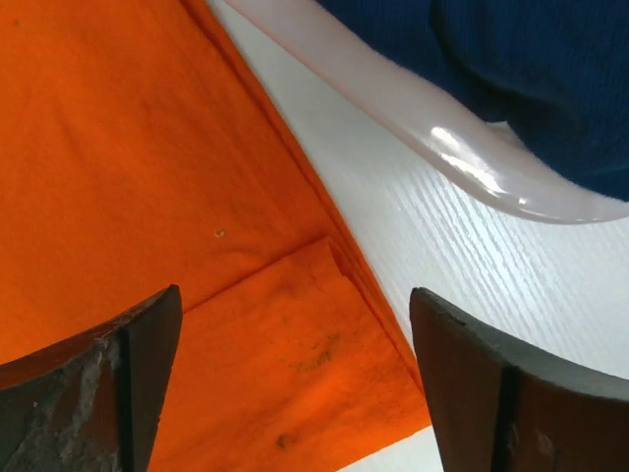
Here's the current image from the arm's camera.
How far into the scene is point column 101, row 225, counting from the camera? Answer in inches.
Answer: 8.2 inches
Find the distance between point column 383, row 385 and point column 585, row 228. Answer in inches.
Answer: 4.8 inches
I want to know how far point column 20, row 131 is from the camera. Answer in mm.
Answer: 203 millimeters
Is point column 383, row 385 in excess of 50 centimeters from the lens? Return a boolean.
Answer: false
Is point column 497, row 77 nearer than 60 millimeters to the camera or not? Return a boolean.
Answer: false
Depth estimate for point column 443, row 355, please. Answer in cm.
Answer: 11.6 centimeters
